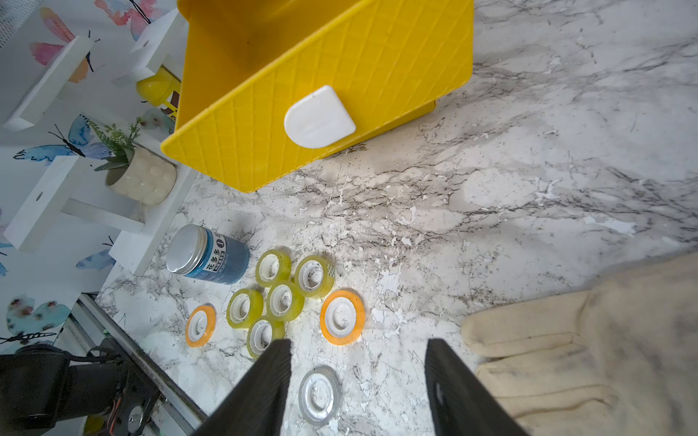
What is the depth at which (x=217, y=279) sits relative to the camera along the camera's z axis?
348mm

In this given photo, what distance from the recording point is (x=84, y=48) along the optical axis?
0.370m

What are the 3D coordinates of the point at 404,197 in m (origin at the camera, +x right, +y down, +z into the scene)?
(0.067, -0.022, 0.302)

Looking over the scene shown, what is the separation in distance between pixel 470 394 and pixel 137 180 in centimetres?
60.9

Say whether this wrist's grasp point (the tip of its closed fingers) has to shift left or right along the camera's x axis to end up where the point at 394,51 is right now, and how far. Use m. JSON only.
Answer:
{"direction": "right", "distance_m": 0.021}

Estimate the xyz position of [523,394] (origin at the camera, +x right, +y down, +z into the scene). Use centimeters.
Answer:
(13.5, 12.9, 19.0)

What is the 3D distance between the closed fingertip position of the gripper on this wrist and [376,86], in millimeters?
127

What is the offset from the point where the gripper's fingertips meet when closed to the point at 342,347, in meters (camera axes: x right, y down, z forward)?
(-0.009, 0.084, 0.173)

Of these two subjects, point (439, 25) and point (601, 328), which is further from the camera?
point (601, 328)

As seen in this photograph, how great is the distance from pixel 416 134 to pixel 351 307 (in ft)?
0.729

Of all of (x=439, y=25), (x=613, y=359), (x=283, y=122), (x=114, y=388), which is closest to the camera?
(x=439, y=25)

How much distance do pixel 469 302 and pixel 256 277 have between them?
0.863ft

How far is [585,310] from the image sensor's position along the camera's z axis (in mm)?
193

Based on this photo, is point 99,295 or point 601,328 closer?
point 601,328

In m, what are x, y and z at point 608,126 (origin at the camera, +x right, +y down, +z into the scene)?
(0.251, -0.081, 0.237)

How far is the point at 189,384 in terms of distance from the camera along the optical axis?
0.339 metres

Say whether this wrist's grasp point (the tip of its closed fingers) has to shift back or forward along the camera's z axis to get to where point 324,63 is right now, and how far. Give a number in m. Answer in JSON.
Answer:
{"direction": "forward", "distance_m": 0.027}

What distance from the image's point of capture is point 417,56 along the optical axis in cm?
12.8

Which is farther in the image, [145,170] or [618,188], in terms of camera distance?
[145,170]

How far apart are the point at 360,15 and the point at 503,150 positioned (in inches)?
9.18

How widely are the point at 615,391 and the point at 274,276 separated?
32.4 cm

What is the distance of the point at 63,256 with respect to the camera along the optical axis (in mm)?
527

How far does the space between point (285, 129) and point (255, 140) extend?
0.97 inches

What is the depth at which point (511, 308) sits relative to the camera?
0.706 ft

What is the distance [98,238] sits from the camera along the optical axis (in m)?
0.570

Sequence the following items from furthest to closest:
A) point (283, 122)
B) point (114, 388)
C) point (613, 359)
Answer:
point (114, 388)
point (613, 359)
point (283, 122)

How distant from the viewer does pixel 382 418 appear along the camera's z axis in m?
0.229
